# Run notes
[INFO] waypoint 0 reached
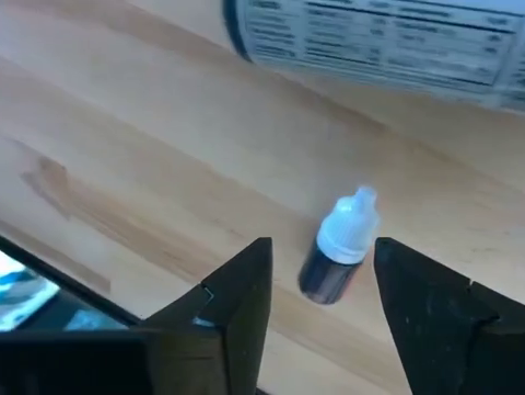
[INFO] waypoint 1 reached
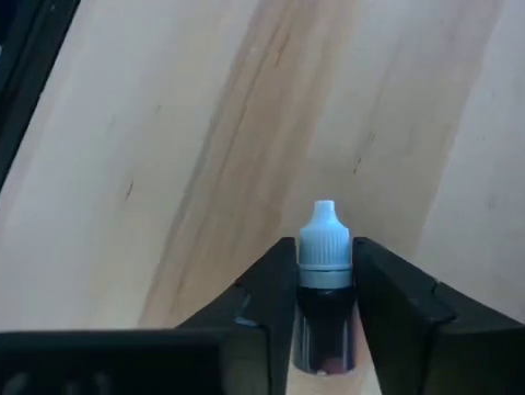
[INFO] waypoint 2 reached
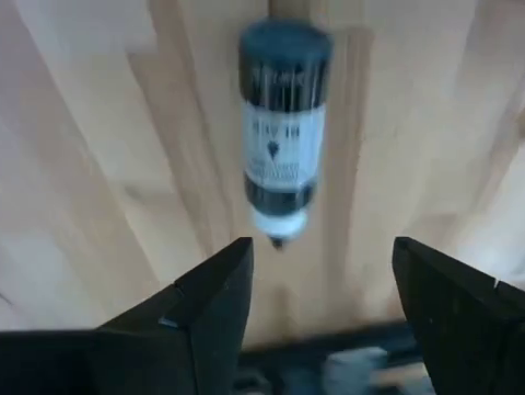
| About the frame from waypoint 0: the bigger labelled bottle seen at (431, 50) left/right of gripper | Right |
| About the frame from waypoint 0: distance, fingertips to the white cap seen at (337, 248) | 4 millimeters |
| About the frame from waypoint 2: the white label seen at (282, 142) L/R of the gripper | Left |
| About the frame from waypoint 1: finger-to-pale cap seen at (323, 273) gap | 18 millimeters |
